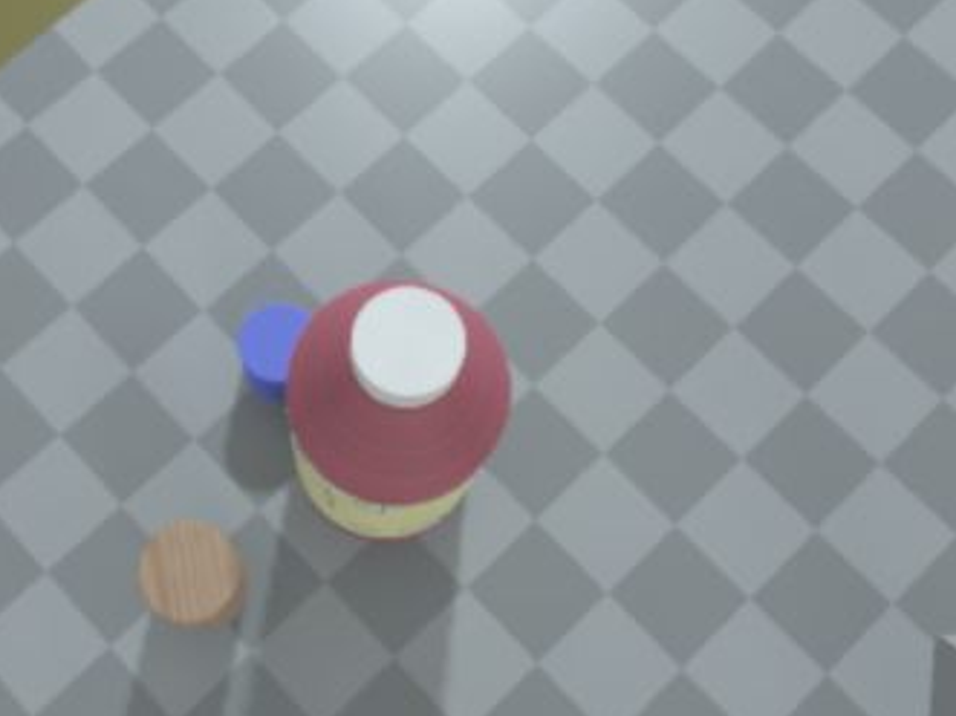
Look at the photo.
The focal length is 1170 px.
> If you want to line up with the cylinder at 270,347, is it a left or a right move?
left
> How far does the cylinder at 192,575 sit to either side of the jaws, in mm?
left: 57 millimeters
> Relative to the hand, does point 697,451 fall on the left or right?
right
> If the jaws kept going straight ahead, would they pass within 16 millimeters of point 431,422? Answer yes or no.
no
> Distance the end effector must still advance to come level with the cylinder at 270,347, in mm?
roughly 326 millimeters
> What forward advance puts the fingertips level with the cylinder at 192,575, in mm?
roughly 270 millimeters
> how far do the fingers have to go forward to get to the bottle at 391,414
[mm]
roughly 206 millimeters
